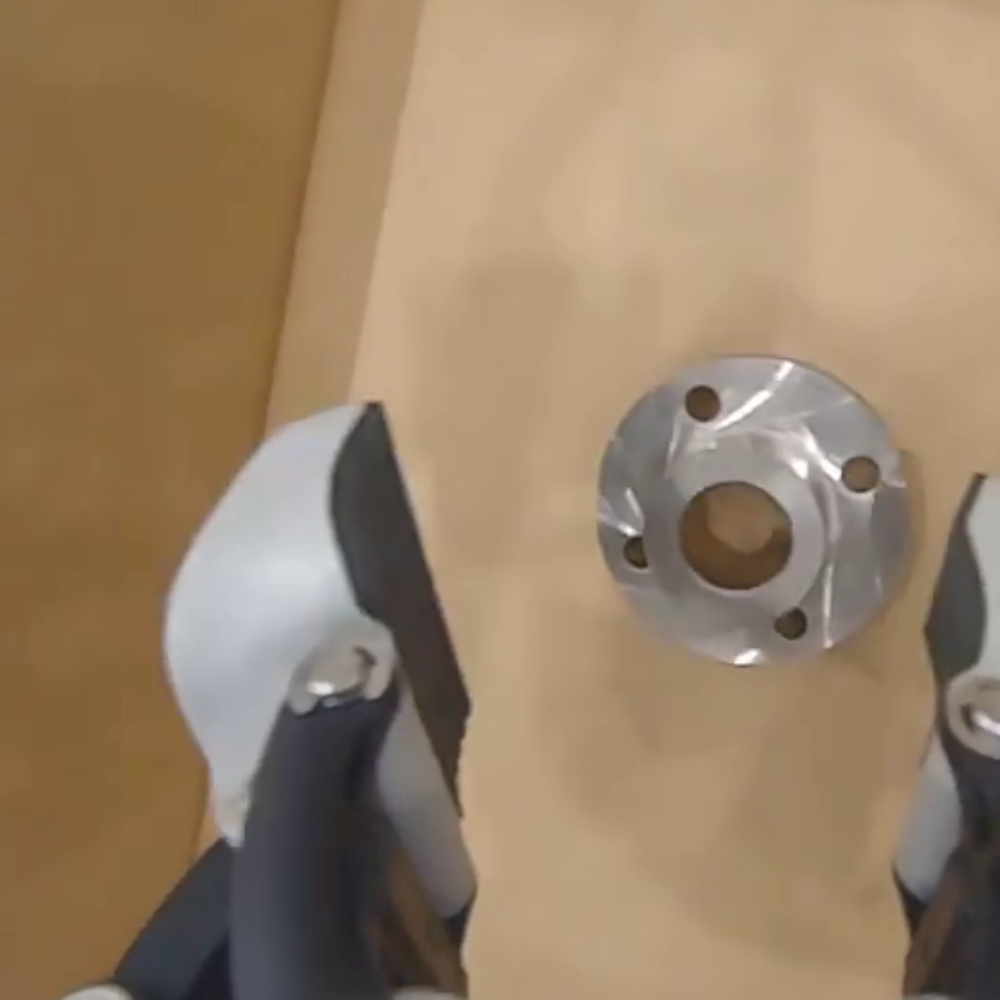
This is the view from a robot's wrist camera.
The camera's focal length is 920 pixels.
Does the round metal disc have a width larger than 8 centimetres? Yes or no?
No.
